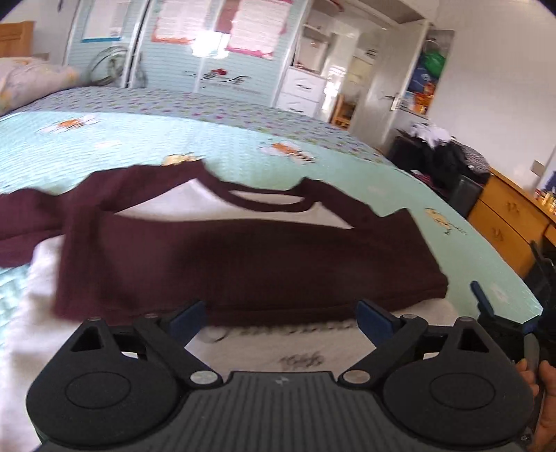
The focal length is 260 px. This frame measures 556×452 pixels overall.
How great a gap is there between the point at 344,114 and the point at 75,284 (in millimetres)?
4570

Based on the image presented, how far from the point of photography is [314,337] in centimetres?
18.3

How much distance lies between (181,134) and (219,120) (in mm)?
264

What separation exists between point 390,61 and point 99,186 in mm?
3085

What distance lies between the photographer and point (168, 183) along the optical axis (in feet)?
0.890

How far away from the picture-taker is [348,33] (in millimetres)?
2968

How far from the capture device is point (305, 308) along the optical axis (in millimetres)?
191

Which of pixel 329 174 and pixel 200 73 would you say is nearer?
pixel 329 174

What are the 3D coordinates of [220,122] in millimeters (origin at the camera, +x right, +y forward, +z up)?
(-188, 715, 358)

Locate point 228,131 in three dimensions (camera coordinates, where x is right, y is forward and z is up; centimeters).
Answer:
(-13.8, 61.4, 27.8)

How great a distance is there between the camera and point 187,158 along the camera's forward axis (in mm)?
415

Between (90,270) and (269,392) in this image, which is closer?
(269,392)

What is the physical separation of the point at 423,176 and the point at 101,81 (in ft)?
8.935

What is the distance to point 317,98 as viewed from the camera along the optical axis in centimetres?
212.7

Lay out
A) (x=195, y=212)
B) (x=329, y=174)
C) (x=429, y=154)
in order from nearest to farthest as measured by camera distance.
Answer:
(x=195, y=212), (x=329, y=174), (x=429, y=154)

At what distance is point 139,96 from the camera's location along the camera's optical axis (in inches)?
33.46

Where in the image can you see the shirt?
[243, 257]

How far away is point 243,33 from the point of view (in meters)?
1.635
